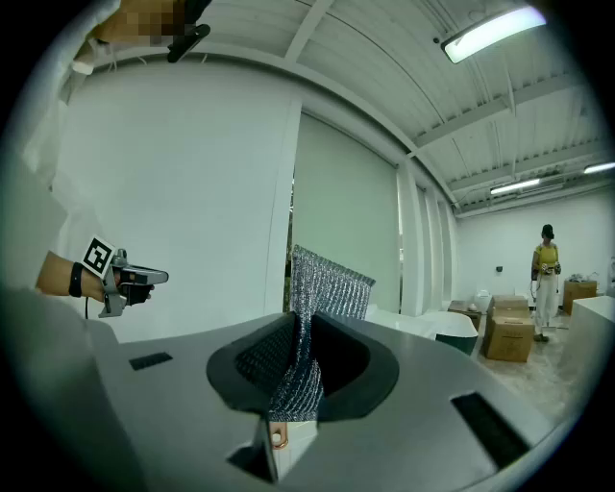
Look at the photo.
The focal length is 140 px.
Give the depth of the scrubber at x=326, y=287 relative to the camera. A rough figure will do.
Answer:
roughly 11 centimetres
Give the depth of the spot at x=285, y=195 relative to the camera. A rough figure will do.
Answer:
roughly 78 centimetres
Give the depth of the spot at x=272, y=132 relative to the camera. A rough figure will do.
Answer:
roughly 78 centimetres
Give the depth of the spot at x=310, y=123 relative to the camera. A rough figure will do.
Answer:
roughly 118 centimetres
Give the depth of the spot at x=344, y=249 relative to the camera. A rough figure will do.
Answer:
roughly 119 centimetres
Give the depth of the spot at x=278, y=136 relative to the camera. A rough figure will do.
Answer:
roughly 79 centimetres
